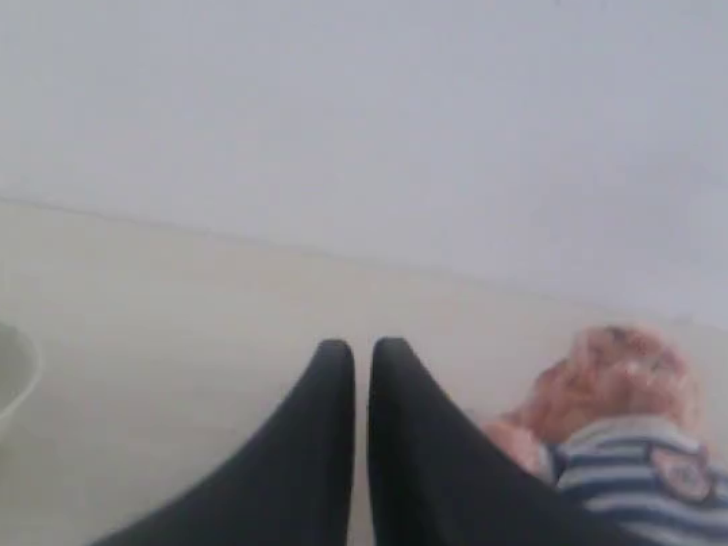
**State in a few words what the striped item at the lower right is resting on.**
A pale, flat surface

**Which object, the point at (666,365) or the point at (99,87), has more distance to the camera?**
The point at (99,87).

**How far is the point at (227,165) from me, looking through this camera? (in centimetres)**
Approx. 68.6 cm.

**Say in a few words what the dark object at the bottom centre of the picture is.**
The gripper's two fingers

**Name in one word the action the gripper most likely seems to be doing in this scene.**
Reaching

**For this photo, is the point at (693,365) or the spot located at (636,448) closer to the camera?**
The spot located at (636,448).

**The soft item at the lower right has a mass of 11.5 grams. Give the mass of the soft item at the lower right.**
11.5 grams

